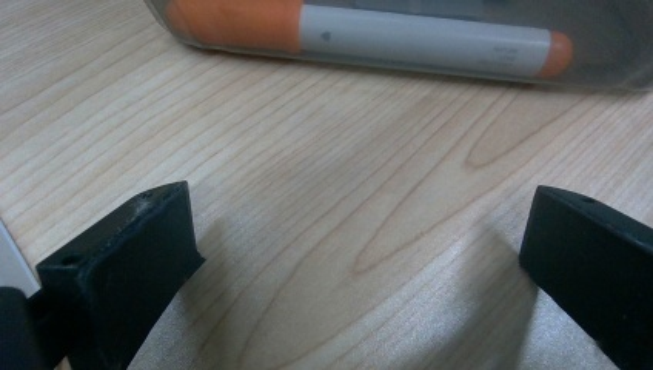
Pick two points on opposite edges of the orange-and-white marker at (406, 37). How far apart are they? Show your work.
Physical span: about 13.7 cm
Opposite edges: (167, 14), (571, 54)
Span in pixels = sqrt((571 - 167)^2 + (54 - 14)^2) = 406 px
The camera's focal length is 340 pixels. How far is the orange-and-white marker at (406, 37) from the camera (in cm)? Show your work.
Depth = focal length * physical span / span in pixels = 340 * 13.7 / 406 = 11.5 cm
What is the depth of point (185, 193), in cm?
8.2
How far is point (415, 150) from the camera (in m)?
0.113
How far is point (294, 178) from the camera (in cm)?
10.8
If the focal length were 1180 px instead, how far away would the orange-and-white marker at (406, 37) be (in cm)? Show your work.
Depth = focal length * physical span / span in pixels = 1180 * 13.7 / 406 = 39.8 cm
